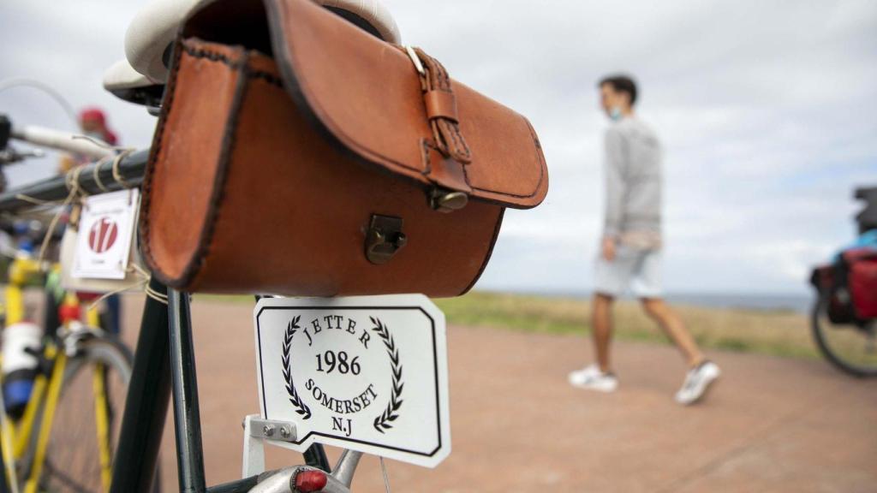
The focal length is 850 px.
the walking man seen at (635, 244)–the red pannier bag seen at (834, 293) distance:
1.09 m
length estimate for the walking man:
1.61 m
